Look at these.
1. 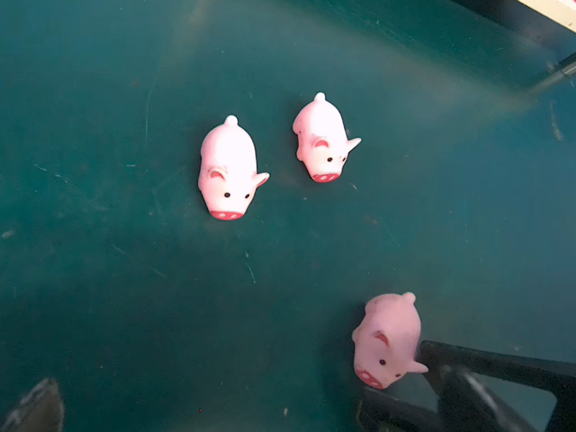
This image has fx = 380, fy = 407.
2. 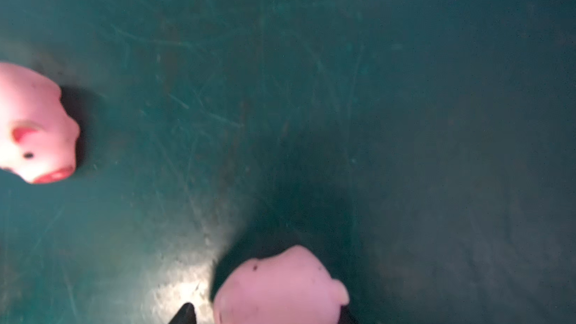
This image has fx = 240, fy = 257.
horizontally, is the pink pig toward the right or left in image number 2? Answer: left
